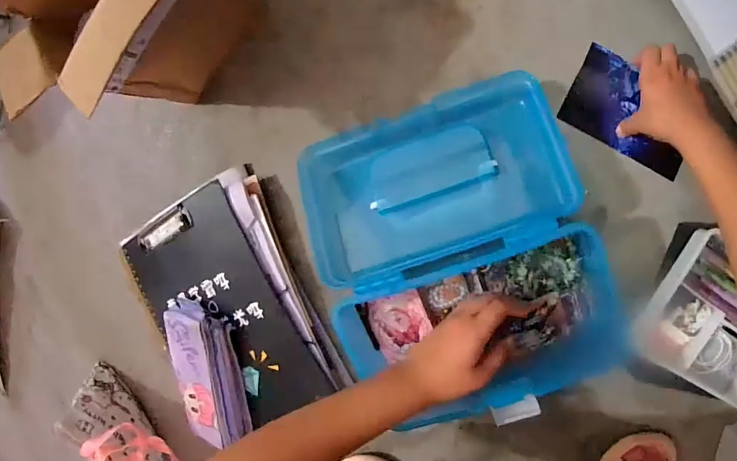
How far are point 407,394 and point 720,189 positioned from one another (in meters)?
0.310

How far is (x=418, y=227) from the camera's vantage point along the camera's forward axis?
0.444 meters

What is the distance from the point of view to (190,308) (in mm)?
503

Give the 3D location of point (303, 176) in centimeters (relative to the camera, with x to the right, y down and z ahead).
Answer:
(-6.7, -5.3, 44.9)

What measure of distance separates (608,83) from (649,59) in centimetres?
5.7

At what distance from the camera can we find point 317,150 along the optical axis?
45.7cm

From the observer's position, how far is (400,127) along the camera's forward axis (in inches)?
17.63

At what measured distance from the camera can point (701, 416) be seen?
0.443 meters

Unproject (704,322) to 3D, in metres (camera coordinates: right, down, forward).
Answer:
(0.324, 0.105, 0.344)

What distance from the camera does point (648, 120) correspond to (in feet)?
1.143

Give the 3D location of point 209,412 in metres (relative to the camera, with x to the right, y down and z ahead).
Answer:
(-0.220, 0.235, 0.522)

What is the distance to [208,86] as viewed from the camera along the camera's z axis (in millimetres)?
524

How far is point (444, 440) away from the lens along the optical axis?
0.532m

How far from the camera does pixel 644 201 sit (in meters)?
0.421

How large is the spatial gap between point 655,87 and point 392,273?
12.22 inches
